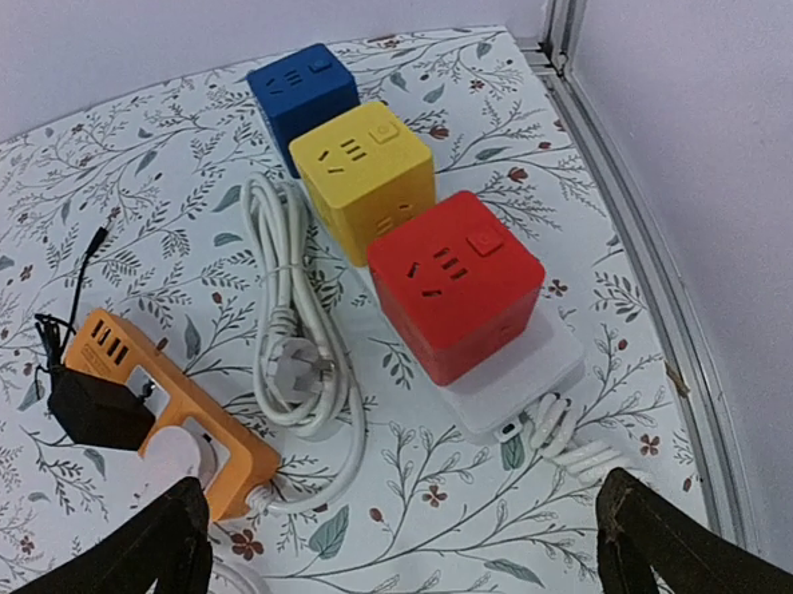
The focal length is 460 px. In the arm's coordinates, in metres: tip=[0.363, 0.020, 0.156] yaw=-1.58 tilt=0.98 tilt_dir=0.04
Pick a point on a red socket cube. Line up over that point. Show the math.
Red socket cube: pixel (455, 282)
Spot straight below the gripper: (421, 513)
Offset right in the image ≈ 0.020 m
Offset up in the image ≈ 0.089 m
Image right, in the arm's axes = (cos(yaw), sin(yaw)) = (cos(-1.58), sin(-1.58)) = (-0.009, -1.000)
Image up, in the arm's axes = (-sin(yaw), cos(yaw)) = (1.000, -0.009)
Move = offset right · image right + offset up · image up = 0.020 · (-0.009, -1.000) + 0.089 · (1.000, -0.009) = (0.089, -0.021) m
New position = tip + move = (0.363, 0.020) + (0.089, -0.021) = (0.452, -0.001) m
Length of the move = √(0.089² + (-0.021)²) = 0.091 m
Lined up to begin with (within 0.02 m)? 0.091 ≥ 0.02, so no
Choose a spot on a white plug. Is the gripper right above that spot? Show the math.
White plug: pixel (290, 375)
Spot straight below the gripper: (421, 513)
Offset right in the image ≈ -0.066 m
Offset up in the image ≈ 0.071 m
Image right, in the arm's axes = (cos(yaw), sin(yaw)) = (cos(-1.58), sin(-1.58)) = (-0.009, -1.000)
Image up, in the arm's axes = (-sin(yaw), cos(yaw)) = (1.000, -0.009)
Move = offset right · image right + offset up · image up = -0.066 · (-0.009, -1.000) + 0.071 · (1.000, -0.009) = (0.072, 0.065) m
New position = tip + move = (0.363, 0.020) + (0.072, 0.065) = (0.435, 0.085) m
Length of the move = √(0.072² + 0.065²) = 0.097 m
Lined up (within 0.02 m)? 0.097 ≥ 0.02, so no
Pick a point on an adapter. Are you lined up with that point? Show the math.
Adapter: pixel (94, 411)
Spot straight below the gripper: (421, 513)
Offset right in the image ≈ -0.152 m
Offset up in the image ≈ 0.034 m
Image right, in the arm's axes = (cos(yaw), sin(yaw)) = (cos(-1.58), sin(-1.58)) = (-0.009, -1.000)
Image up, in the arm's axes = (-sin(yaw), cos(yaw)) = (1.000, -0.009)
Move = offset right · image right + offset up · image up = -0.152 · (-0.009, -1.000) + 0.034 · (1.000, -0.009) = (0.035, 0.152) m
New position = tip + move = (0.363, 0.020) + (0.035, 0.152) = (0.398, 0.172) m
Length of the move = √(0.035² + 0.152²) = 0.156 m
Lined up (within 0.02 m)? 0.156 ≥ 0.02, so no
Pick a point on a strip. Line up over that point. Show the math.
Strip: pixel (169, 400)
Spot straight below the gripper: (421, 513)
Offset right in the image ≈ -0.134 m
Offset up in the image ≈ 0.053 m
Image right, in the arm's axes = (cos(yaw), sin(yaw)) = (cos(-1.58), sin(-1.58)) = (-0.009, -1.000)
Image up, in the arm's axes = (-sin(yaw), cos(yaw)) = (1.000, -0.009)
Move = offset right · image right + offset up · image up = -0.134 · (-0.009, -1.000) + 0.053 · (1.000, -0.009) = (0.054, 0.134) m
New position = tip + move = (0.363, 0.020) + (0.054, 0.134) = (0.417, 0.154) m
Length of the move = √(0.054² + 0.134²) = 0.144 m
Lined up to begin with (within 0.02 m)? 0.144 ≥ 0.02, so no
